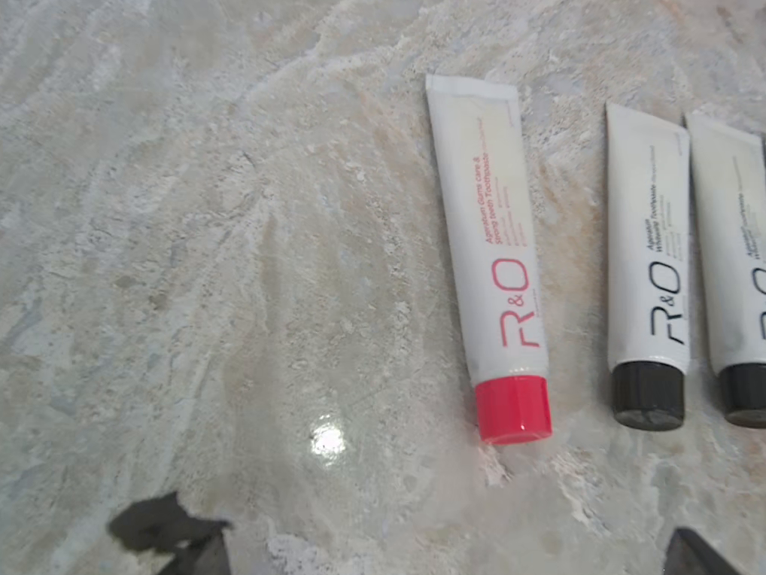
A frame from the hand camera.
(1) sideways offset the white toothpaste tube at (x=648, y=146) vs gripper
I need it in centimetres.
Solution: right 10.1
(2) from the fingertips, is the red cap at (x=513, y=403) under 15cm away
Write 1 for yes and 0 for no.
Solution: 1
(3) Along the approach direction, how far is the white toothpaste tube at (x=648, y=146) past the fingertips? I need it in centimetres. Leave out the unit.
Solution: 19.4
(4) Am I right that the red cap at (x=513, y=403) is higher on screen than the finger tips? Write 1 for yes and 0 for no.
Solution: 1
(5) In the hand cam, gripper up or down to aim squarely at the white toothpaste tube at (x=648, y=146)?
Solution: up
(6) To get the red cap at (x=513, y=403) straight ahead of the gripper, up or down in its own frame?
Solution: down
